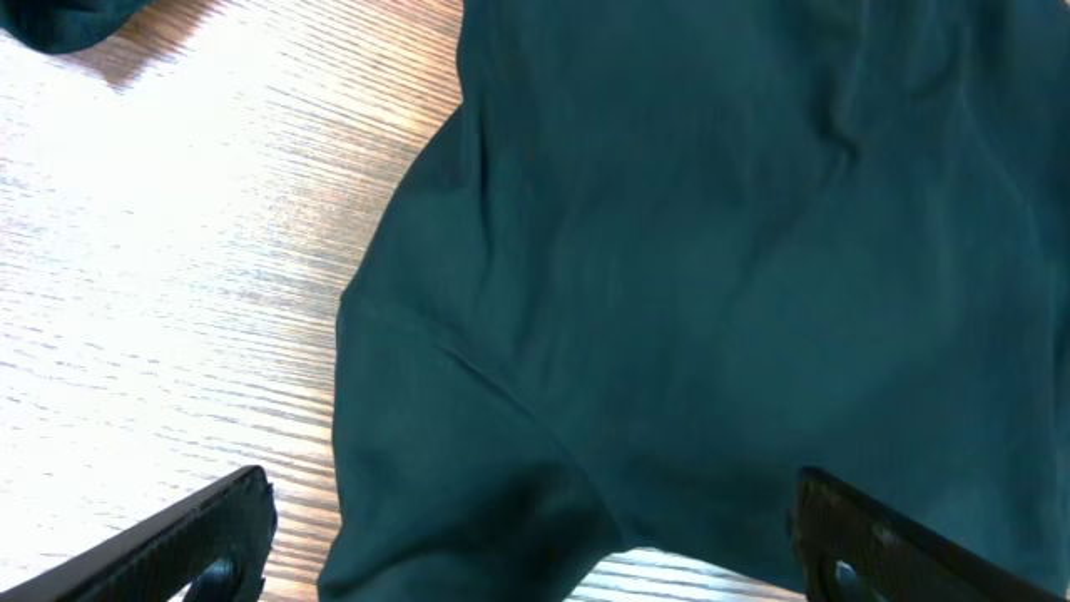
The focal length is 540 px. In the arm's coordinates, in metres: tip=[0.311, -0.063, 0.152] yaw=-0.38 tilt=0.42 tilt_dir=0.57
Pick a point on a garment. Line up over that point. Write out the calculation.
Garment: at (708, 286)
Going straight down, the gripper lands at: (446, 334)
Error right in the picture ≈ 0.137 m
Error up in the picture ≈ 0.020 m
Picture right, in the arm's axes = (cos(yaw), sin(yaw)) = (cos(-0.38), sin(-0.38)) = (0.929, -0.371)
Picture up, in the arm's axes = (-sin(yaw), cos(yaw)) = (0.371, 0.929)
Move = error right × picture right + error up × picture up = 0.137 × (0.929, -0.371) + 0.020 × (0.371, 0.929) = (0.135, -0.032) m
Target = tip + move = (0.311, -0.063) + (0.135, -0.032) = (0.446, -0.095) m
Distance to move = √(0.135² + (-0.032)²) = 0.139 m
Lined up to begin with (within 0.02 m)? 0.139 ≥ 0.02, so no
